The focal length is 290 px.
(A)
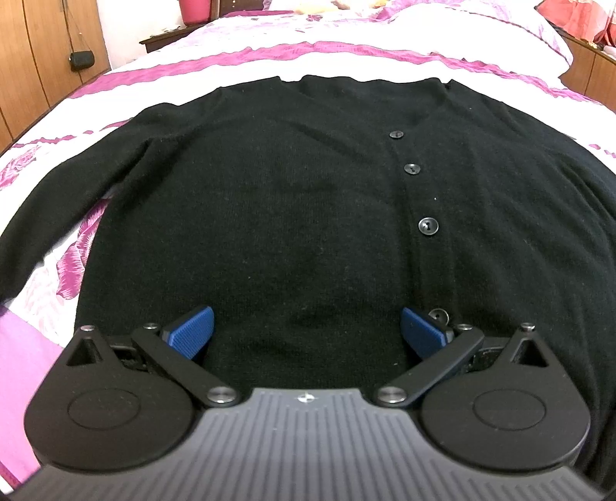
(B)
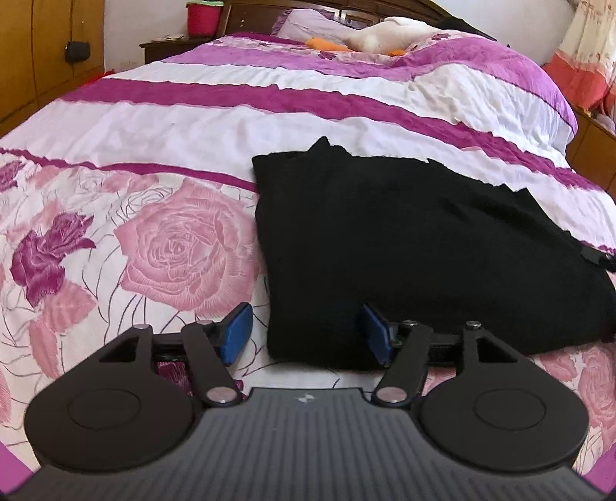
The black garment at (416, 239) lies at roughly 20.4 cm from the camera.
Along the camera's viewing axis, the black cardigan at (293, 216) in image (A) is 17.0 cm out.
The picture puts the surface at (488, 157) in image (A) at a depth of 20.7 cm.
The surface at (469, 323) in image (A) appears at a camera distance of 12.3 cm.
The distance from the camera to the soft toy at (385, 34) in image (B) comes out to 114.4 cm.
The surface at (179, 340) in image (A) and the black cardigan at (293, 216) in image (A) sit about 9.9 cm from each other.
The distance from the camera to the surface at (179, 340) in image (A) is 9.5 cm.
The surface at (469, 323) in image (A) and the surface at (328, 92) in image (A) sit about 28.3 cm from each other.
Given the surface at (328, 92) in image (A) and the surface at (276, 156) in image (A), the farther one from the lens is the surface at (328, 92) in image (A).
